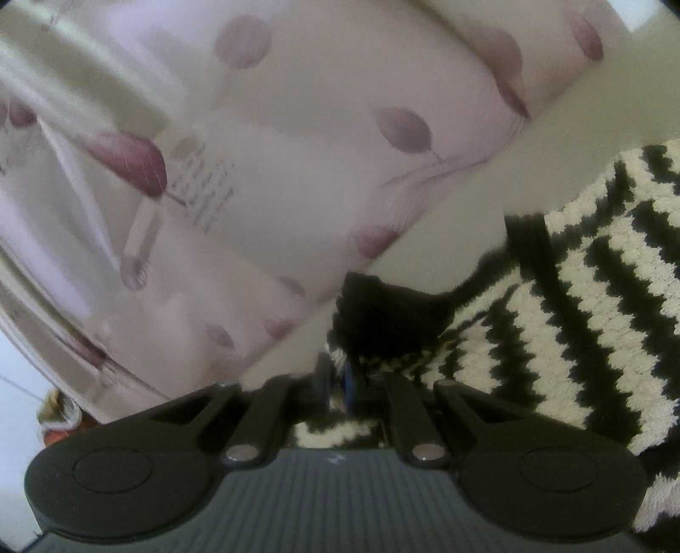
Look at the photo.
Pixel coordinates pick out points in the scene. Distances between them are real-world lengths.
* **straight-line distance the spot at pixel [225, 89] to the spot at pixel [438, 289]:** 35 cm
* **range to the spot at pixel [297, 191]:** 40 cm
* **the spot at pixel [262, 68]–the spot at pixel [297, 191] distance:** 17 cm
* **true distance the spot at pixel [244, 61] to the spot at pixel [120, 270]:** 46 cm
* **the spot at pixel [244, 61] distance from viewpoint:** 31 cm
